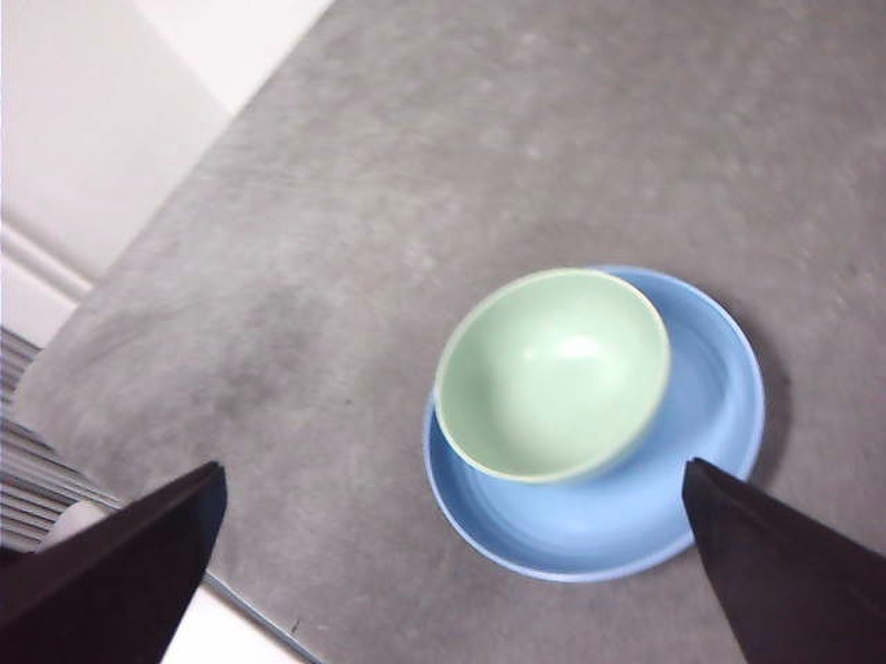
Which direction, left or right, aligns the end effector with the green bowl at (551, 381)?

right

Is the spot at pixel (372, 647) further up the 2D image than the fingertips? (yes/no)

no

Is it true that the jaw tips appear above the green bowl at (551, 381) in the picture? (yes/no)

no

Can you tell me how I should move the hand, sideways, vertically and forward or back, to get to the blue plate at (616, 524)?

right: 8.8 cm, down: 15.0 cm and forward: 17.5 cm

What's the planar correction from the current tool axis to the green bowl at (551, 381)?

right: 6.3 cm and down: 10.6 cm

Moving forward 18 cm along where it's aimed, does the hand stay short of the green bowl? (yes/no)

yes

